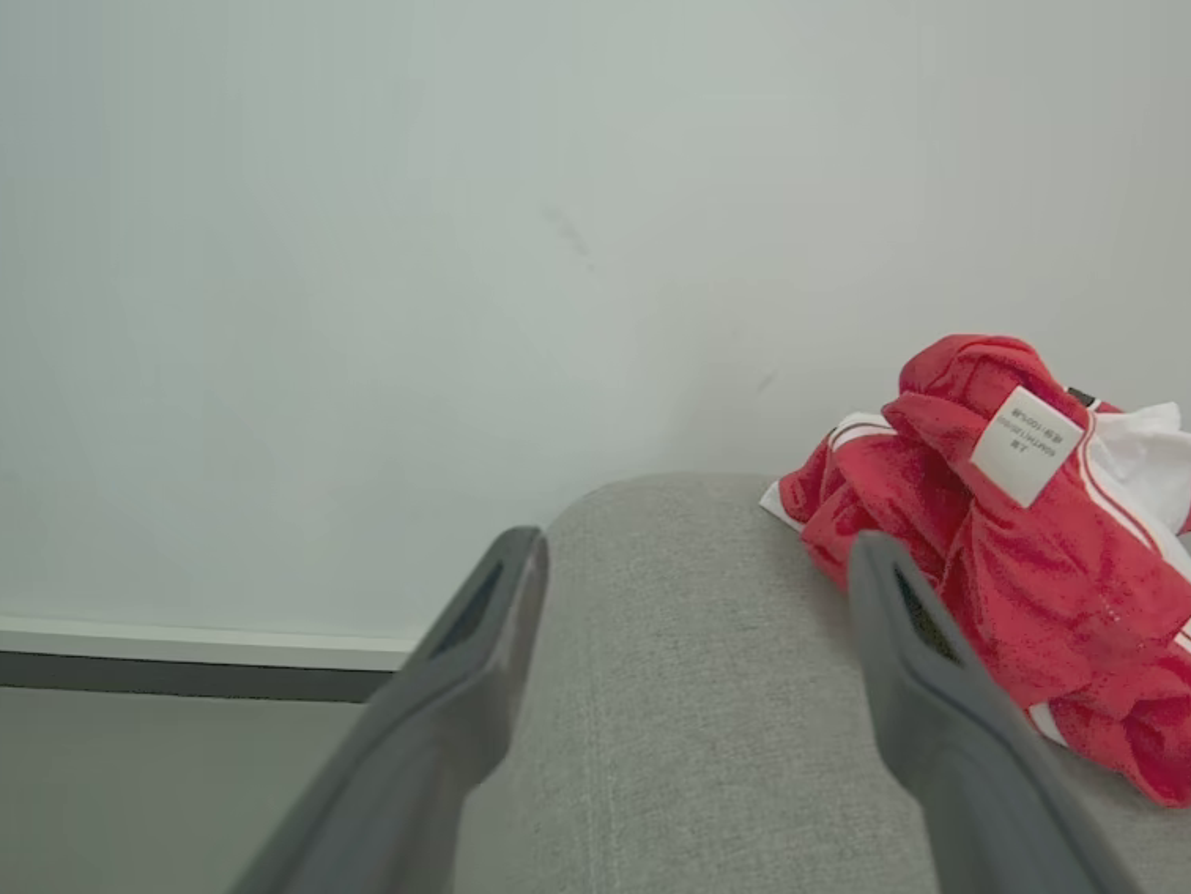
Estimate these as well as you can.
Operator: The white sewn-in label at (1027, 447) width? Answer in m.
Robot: Approximately 0.027 metres.
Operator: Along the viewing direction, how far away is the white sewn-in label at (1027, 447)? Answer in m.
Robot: Approximately 0.247 metres.
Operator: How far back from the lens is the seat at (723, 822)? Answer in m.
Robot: Approximately 0.252 metres.
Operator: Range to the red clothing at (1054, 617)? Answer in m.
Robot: Approximately 0.245 metres.
